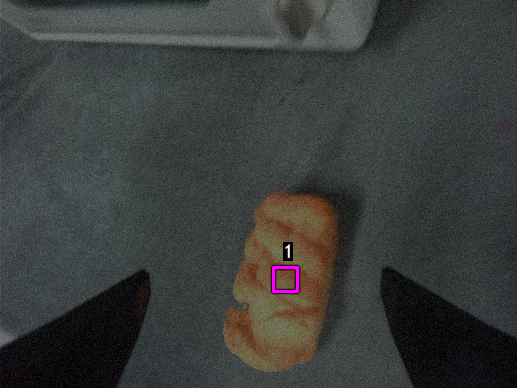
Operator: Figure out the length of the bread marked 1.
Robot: Approximately 10.5 centimetres.
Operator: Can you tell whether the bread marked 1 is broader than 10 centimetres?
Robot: No
